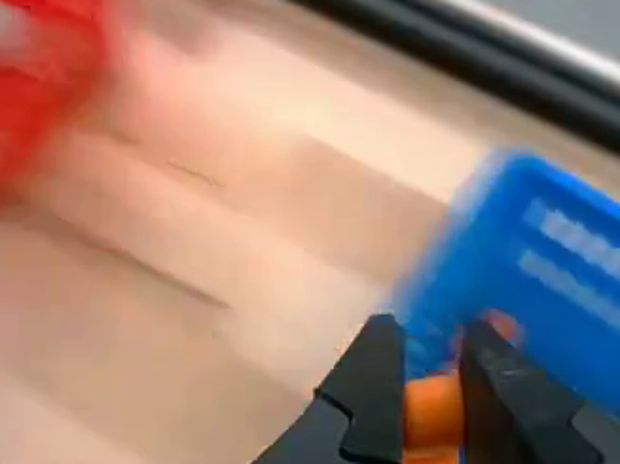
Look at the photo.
> What's the z-distance of the tiny orange trinket at (433, 406) from the camera?
It's about 9.2 centimetres away.
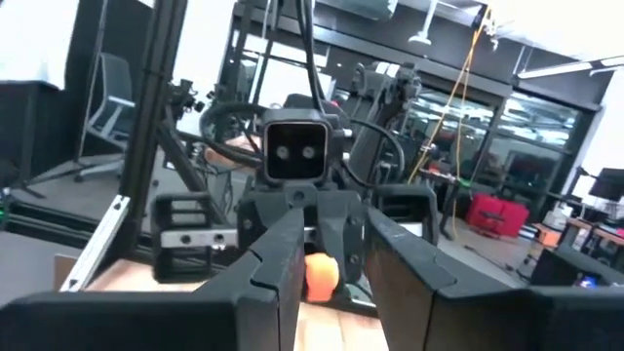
> What's the z-distance of the trinket at (322, 275) from the camera?
It's about 12.5 centimetres away.
